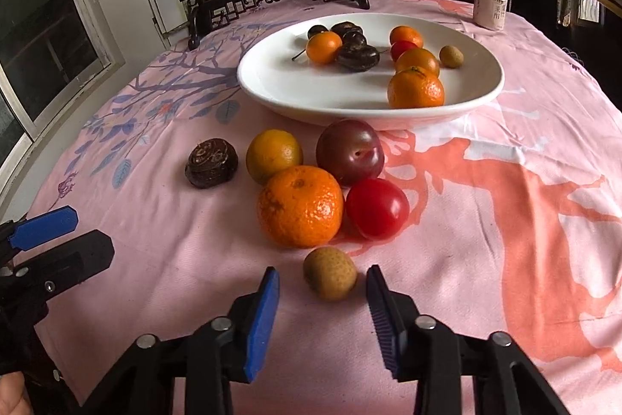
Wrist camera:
Which way should the camera turn, left or right, for the dark wrinkled fruit at pixel (211, 162) to still be visible after whatever is at the centre of the current view has left the frame? Format: JSON
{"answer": "left"}
If the camera faces along -z, as in OpenGL, which would have the larger z coordinate, the longan or the dark wrinkled fruit at pixel (211, 162)? Format: JSON
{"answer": "the longan"}
In the camera image, which way does the gripper travel when it goes straight from the dark wrinkled fruit at pixel (211, 162) over to the dark plum: left or right? Format: JSON
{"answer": "right"}
